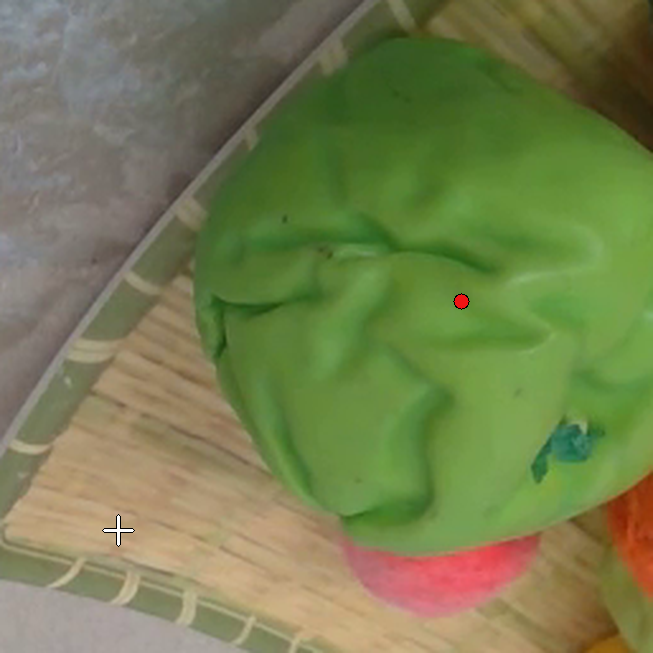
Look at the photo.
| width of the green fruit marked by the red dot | 7cm |
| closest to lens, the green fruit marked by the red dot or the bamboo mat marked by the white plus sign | The green fruit |
